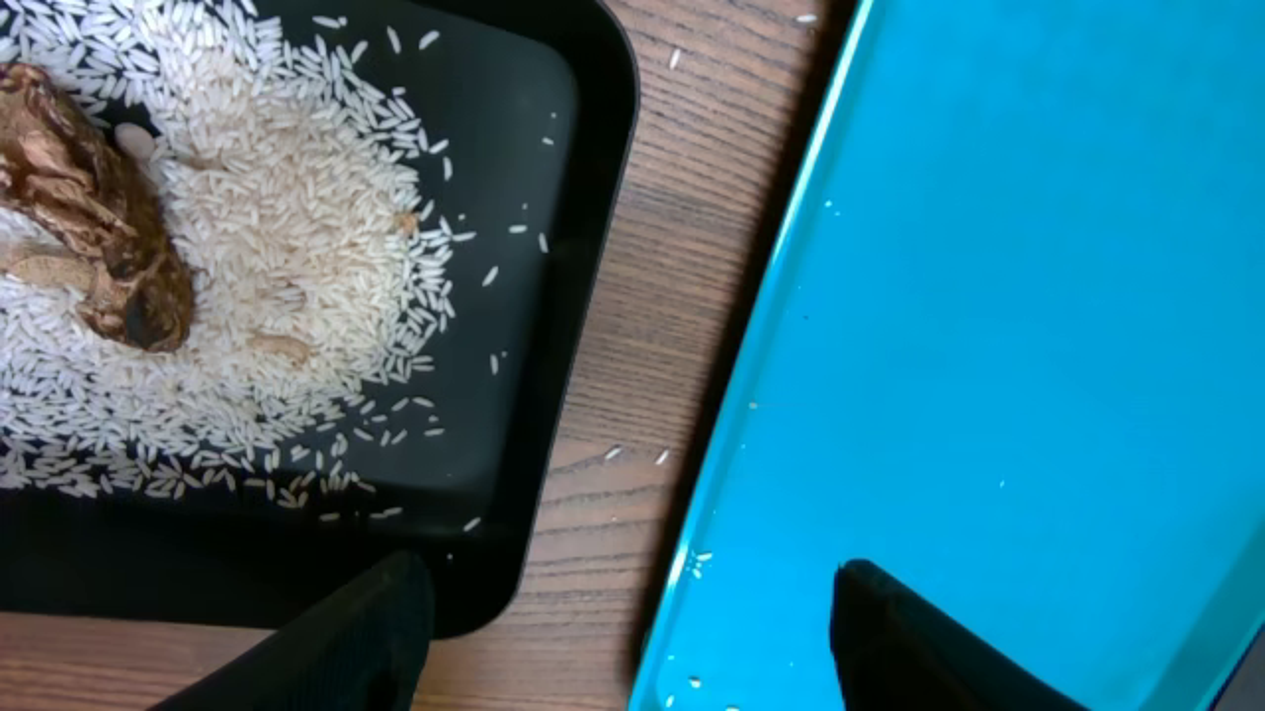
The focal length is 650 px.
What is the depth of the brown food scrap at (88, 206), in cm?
15.2
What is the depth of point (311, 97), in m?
0.171
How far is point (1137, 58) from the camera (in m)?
0.211
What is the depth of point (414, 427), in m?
0.211
